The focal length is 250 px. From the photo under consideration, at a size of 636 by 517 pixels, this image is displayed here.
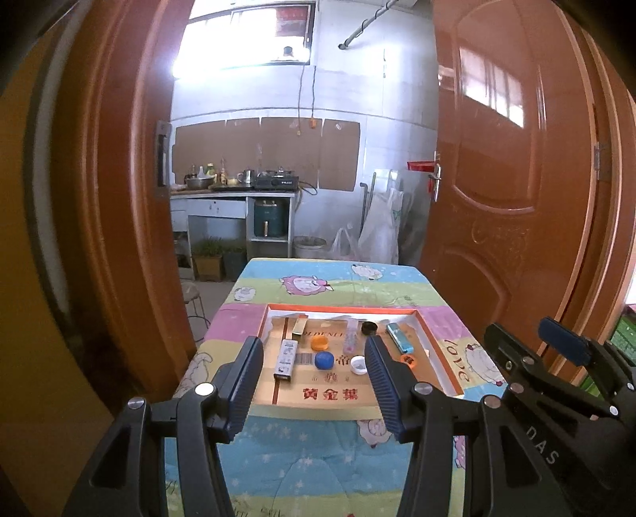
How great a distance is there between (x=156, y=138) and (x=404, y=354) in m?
0.467

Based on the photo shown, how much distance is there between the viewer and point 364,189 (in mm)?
2072

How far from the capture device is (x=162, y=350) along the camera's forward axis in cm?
27.1

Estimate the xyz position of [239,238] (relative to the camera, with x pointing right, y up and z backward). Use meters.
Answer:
(-0.651, 0.341, -1.996)

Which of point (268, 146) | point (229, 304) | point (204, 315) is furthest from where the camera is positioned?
point (268, 146)

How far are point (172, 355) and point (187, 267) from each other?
6.164 feet

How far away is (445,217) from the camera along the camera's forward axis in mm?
949

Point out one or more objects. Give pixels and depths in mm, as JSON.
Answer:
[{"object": "kitchen counter", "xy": [272, 194], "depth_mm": 1595}, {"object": "gold box", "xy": [298, 326], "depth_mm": 422}, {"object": "shallow cardboard tray", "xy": [433, 350], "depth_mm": 374}, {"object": "white stick box", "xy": [285, 358], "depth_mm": 352}, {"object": "orange cap", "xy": [318, 343], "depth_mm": 389}]

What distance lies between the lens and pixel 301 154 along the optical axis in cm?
195.8

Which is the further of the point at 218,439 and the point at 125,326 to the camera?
the point at 125,326

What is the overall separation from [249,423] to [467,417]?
0.889 ft

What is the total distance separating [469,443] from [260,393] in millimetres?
293

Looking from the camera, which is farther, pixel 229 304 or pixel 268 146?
pixel 268 146

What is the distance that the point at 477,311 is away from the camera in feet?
2.376

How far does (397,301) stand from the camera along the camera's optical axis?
1.821 feet

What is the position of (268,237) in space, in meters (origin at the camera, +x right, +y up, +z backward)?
(-0.364, 0.317, -1.840)

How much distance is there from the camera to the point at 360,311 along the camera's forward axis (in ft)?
1.516

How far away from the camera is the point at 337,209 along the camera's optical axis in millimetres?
2141
